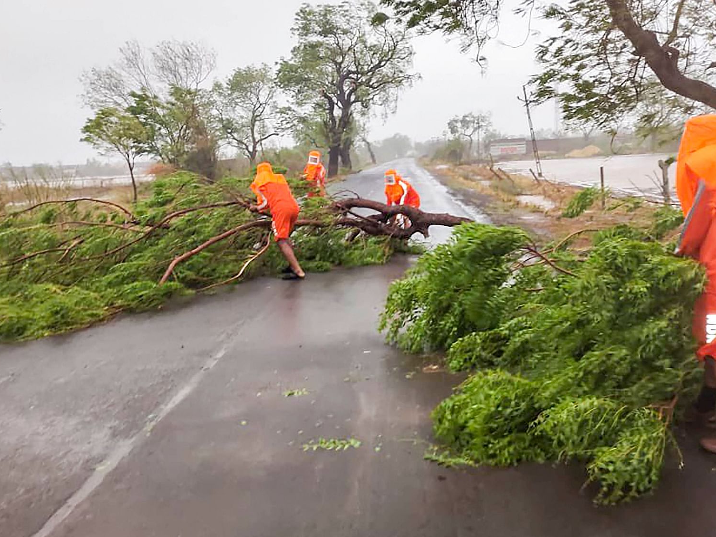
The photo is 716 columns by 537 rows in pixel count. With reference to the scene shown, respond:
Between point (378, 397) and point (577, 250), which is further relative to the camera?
point (577, 250)

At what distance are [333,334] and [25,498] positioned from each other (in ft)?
10.7

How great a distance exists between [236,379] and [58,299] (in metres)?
3.36

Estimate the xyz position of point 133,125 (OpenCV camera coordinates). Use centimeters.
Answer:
(-856, -546, 2153)

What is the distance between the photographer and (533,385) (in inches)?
132

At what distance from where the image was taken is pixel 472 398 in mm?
3372

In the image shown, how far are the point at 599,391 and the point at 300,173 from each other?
9.40 m

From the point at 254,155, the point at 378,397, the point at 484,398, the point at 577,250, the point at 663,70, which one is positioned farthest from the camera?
the point at 254,155

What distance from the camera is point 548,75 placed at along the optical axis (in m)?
8.26

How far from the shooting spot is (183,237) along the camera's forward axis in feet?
27.8

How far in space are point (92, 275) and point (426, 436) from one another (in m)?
6.05

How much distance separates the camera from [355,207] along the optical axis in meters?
10.0

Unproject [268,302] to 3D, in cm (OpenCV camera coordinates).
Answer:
(-117, 45, 744)

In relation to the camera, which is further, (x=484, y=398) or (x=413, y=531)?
(x=484, y=398)

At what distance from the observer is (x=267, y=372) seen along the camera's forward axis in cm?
489

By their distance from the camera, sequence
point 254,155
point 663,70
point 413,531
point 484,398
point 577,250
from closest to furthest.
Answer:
1. point 413,531
2. point 484,398
3. point 577,250
4. point 663,70
5. point 254,155

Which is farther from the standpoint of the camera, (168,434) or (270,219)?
(270,219)

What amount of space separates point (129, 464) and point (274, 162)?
4387 cm

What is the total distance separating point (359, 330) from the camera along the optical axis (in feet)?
19.7

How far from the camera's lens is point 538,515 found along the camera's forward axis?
2703 mm

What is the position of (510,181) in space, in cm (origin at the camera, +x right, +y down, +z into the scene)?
(786, -453, 2958)

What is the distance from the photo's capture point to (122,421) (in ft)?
13.2

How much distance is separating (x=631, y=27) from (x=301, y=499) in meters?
7.40
